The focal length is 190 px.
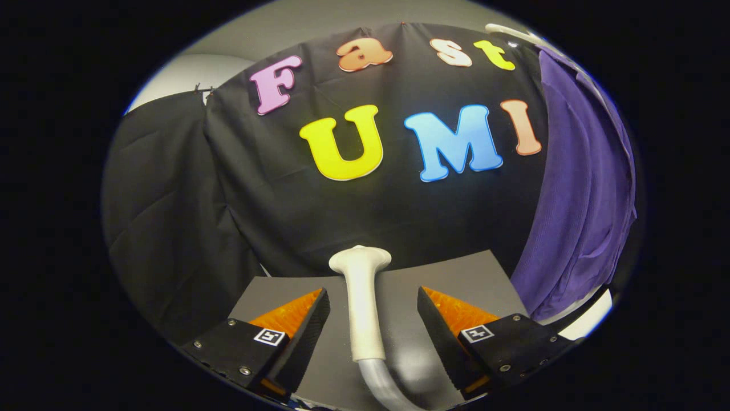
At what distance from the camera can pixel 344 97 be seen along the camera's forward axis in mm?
579

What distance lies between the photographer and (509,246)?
706 mm

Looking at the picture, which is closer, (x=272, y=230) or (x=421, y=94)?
(x=421, y=94)

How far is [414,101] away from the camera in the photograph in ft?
1.850

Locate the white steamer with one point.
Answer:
(361, 302)

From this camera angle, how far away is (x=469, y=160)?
617 millimetres

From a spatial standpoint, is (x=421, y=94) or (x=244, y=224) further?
(x=244, y=224)

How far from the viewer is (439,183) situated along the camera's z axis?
67.5 cm

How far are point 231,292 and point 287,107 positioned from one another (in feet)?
3.072

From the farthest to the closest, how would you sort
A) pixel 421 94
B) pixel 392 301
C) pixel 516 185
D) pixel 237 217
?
pixel 237 217 → pixel 516 185 → pixel 421 94 → pixel 392 301

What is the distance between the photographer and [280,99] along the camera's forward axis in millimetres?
551

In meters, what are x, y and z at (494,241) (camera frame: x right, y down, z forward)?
(0.565, 0.150, 0.709)

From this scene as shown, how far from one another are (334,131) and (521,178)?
31.22 inches

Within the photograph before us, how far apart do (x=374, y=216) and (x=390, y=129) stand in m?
0.393

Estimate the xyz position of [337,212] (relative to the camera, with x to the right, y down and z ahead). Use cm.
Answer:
(-13.0, -0.1, 73.2)

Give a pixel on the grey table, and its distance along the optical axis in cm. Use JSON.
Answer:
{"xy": [456, 274], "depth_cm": 26.6}

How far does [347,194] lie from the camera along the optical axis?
2.341 ft

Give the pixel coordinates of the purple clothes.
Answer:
[575, 194]

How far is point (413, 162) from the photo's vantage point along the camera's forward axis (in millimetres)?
665

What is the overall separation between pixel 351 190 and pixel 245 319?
0.601 metres
